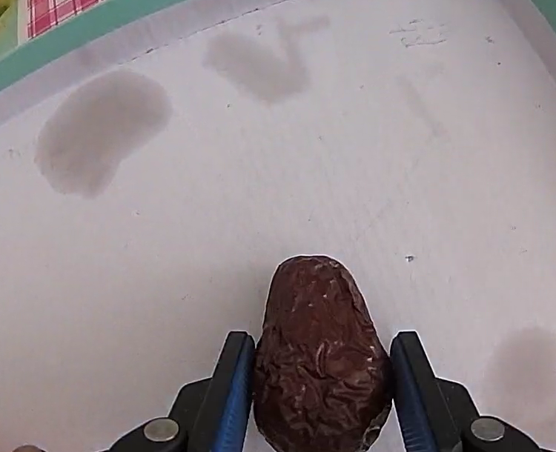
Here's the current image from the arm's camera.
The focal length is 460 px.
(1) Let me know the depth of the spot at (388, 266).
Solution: Maybe 0.135 m.
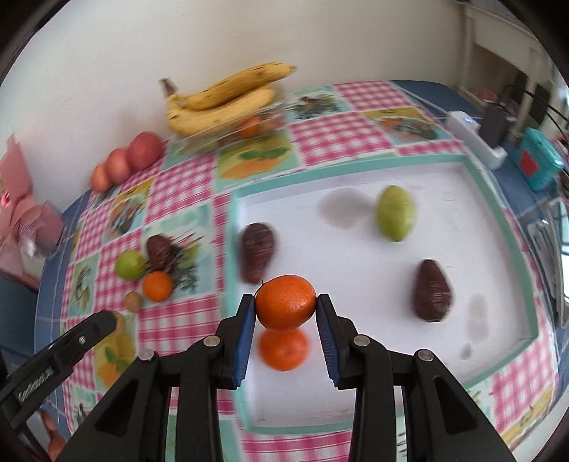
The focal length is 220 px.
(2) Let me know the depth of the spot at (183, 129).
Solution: Maybe 0.262 m.
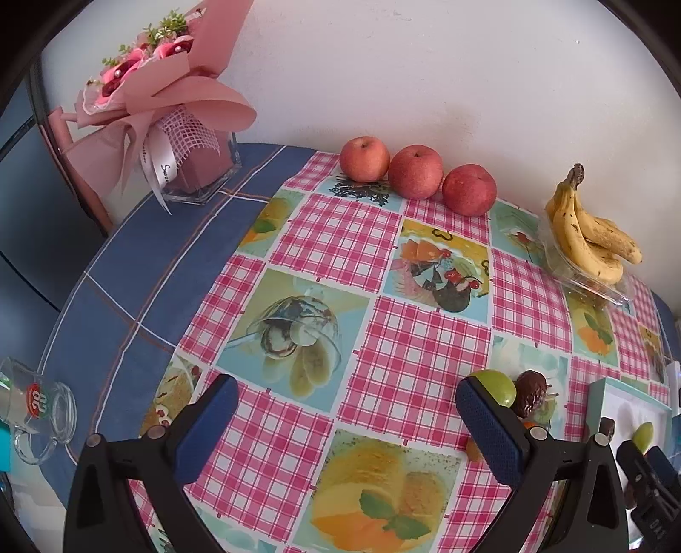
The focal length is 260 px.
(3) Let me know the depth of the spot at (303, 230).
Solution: Maybe 0.291 m.
